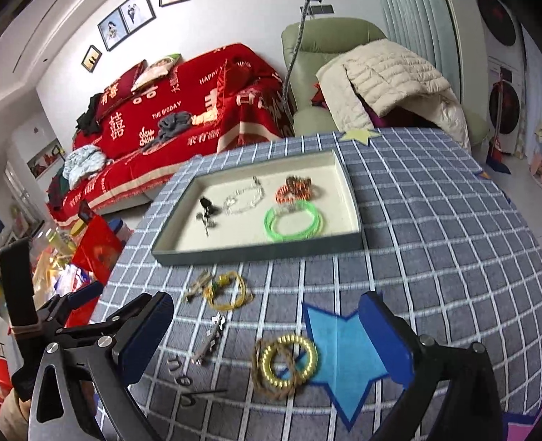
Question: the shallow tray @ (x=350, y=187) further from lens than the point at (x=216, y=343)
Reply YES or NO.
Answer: YES

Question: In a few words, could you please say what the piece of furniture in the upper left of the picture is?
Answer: A sofa with a red patterned cover

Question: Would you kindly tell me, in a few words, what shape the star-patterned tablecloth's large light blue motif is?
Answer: A pointed star

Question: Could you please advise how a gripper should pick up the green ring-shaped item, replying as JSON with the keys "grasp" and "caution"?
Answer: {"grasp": "Pinch the band at one point on its rim, with one finger inside the ring and one outside, then lift straight up.", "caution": "Close gently and avoid catching the jewellery lying against it."}

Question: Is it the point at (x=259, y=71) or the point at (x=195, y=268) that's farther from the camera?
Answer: the point at (x=259, y=71)

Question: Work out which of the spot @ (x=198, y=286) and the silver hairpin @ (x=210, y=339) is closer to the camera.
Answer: the silver hairpin

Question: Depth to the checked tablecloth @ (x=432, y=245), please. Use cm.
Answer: ~22.2 centimeters

